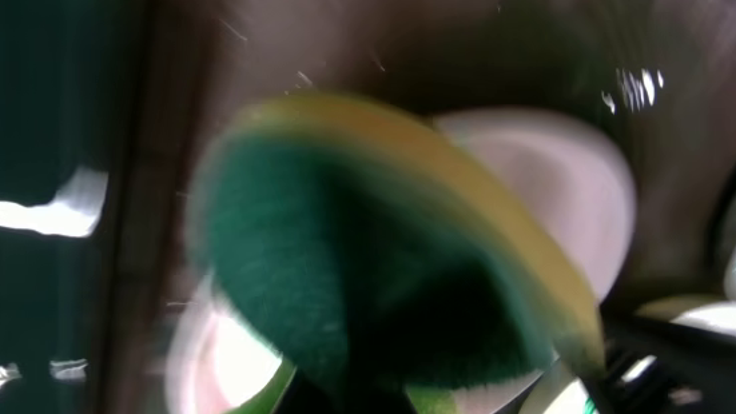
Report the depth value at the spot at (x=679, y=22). 15.7 cm.
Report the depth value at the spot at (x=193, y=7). 11.4 cm.
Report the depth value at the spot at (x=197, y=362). 18.1 cm.
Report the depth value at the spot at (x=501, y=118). 15.7 cm.
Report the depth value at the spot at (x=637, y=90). 16.8 cm.
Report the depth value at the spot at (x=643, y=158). 18.7 cm.
